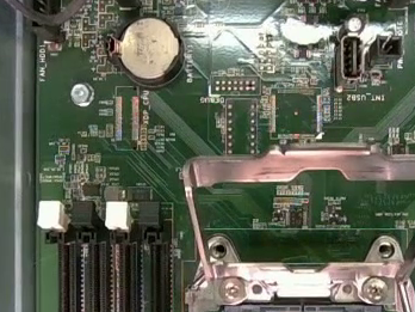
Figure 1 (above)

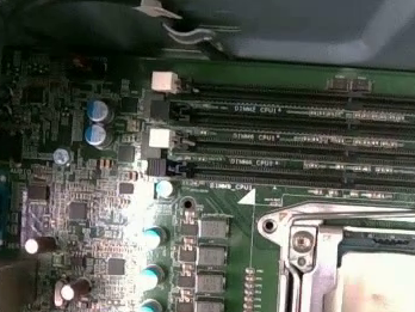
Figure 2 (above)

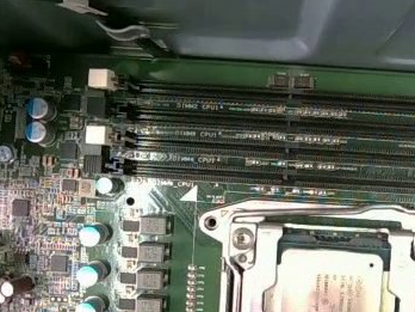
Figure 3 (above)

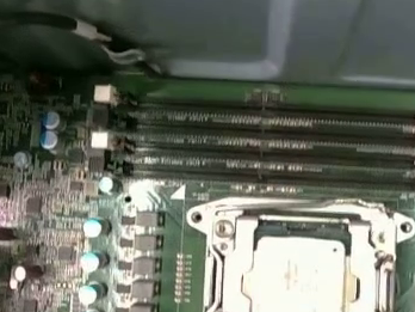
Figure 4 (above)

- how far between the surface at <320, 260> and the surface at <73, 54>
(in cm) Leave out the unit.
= 13.6
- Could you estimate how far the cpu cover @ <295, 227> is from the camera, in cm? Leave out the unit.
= 20.5
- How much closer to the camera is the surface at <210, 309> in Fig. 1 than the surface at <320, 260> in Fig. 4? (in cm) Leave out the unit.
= 4.3
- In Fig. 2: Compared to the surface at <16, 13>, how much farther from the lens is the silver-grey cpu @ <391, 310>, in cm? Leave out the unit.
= 3.0
